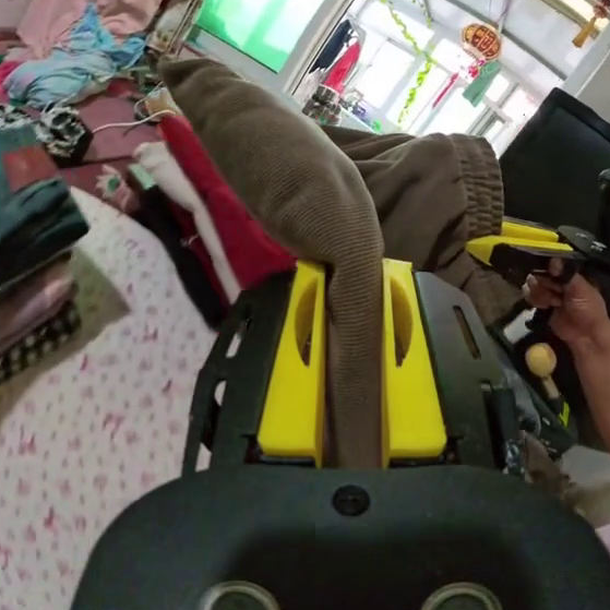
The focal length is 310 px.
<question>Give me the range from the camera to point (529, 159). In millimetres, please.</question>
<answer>around 497 millimetres</answer>
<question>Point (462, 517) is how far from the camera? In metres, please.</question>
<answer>around 0.044 metres</answer>
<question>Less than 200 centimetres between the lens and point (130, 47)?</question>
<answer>yes</answer>
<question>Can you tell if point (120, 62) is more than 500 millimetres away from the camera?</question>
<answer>yes</answer>
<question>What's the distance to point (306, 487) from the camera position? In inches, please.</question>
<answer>around 2.1 inches</answer>
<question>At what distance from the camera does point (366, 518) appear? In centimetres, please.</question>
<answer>around 4.8 centimetres</answer>
